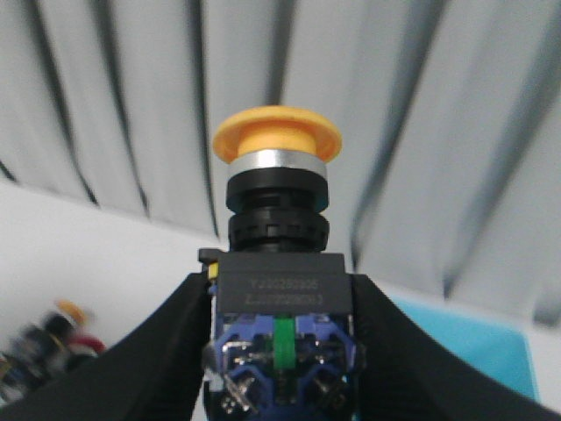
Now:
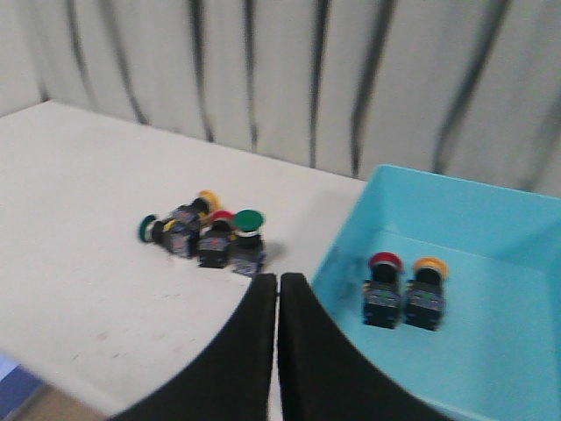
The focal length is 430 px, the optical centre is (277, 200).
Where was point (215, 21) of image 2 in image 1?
[77, 75]
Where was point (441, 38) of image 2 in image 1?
[350, 126]
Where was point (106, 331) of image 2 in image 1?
out of view
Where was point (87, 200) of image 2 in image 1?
out of view
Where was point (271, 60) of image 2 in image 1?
[153, 126]
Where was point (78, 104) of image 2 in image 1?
out of view
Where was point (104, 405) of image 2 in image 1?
out of view
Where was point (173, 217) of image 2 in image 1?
[12, 352]
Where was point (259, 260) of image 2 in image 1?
out of view
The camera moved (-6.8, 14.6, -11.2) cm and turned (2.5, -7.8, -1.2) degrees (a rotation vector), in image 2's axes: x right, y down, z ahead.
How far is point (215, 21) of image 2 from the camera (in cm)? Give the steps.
In image 1: (77, 75)
Lens distortion: small
With the camera's turn undone = (77, 75) rotated by (-2.5, 7.8, 1.2) degrees = (148, 98)
Parallax in y = 98 - 21 = 77 px
Pixels from centre = 98 - 200 = -102 px
Depth = (focal length * move down - pixels from centre * move ahead) / parallax = (430 * 14.6 - (-102) * (-11.2)) / 77 = (6278 - 1142.4) / 77 = 5135.6 / 77 = 66.7 cm
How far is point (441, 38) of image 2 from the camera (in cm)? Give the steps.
In image 1: (350, 126)
Lens distortion: small
With the camera's turn undone = (350, 126) rotated by (-2.5, 7.8, 1.2) degrees = (413, 145)
Parallax in y = 145 - 38 = 107 px
Pixels from centre = 145 - 200 = -55 px
Depth = (focal length * move down - pixels from centre * move ahead) / parallax = (430 * 14.6 - (-55) * (-11.2)) / 107 = (6278 - 616) / 107 = 5662 / 107 = 52.9 cm
